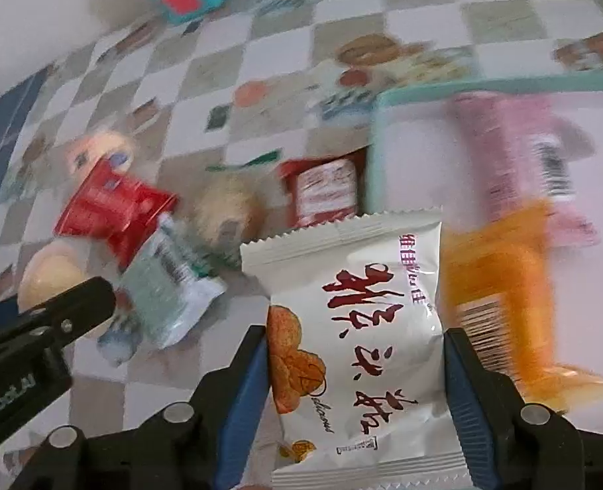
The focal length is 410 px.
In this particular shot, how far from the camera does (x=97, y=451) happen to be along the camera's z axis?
0.073 meters

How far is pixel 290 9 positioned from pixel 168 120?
161 millimetres

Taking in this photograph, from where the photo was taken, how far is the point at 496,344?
0.153m

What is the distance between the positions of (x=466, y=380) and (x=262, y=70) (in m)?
0.312

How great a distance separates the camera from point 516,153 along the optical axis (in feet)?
0.609

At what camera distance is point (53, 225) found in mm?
360

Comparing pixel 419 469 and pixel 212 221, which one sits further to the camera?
pixel 212 221

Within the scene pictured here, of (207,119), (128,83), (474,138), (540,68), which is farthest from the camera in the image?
(128,83)

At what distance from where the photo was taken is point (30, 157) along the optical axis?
435 millimetres

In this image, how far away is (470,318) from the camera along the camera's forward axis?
164mm

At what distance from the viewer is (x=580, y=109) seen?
0.216 metres

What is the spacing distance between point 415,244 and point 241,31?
0.343 meters

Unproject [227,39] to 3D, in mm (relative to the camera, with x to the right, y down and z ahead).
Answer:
(-79, -204, 369)

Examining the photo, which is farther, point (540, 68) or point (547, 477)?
point (540, 68)

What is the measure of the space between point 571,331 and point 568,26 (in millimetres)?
246

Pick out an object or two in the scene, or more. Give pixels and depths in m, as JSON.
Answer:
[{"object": "white snack packet", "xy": [358, 345], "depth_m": 0.110}, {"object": "teal-rimmed tray", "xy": [544, 87], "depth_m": 0.211}]

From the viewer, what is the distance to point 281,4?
14.38 inches

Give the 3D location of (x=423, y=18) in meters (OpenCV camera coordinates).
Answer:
(0.099, -0.191, 0.294)
